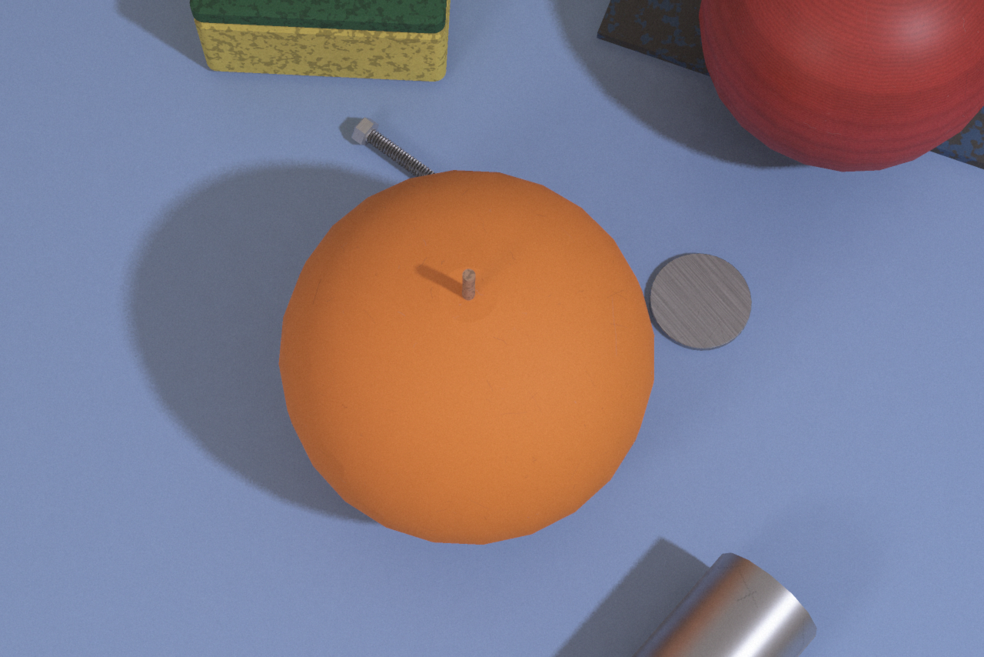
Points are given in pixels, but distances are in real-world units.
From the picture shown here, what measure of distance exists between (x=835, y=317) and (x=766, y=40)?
0.248 ft

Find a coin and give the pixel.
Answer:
(700, 301)

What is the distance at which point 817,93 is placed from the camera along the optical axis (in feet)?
1.163

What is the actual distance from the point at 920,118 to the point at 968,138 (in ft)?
0.184

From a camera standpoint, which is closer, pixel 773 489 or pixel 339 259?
pixel 339 259

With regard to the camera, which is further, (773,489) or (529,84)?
(529,84)

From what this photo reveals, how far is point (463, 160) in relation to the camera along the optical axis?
406 millimetres

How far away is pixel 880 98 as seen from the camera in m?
0.352

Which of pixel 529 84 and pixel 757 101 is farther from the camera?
pixel 529 84

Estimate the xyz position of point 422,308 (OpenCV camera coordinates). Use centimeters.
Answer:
(-1.4, -0.4, 31.2)

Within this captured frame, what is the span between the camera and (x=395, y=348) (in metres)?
0.311

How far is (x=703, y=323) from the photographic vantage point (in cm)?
38.9

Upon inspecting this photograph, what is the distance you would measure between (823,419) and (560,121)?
0.331 ft

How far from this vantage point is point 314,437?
12.87 inches

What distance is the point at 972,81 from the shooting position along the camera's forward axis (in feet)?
1.170

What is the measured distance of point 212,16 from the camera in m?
0.385

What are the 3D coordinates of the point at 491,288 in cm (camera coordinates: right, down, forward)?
(0.0, -0.8, 31.3)

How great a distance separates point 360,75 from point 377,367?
0.122 meters
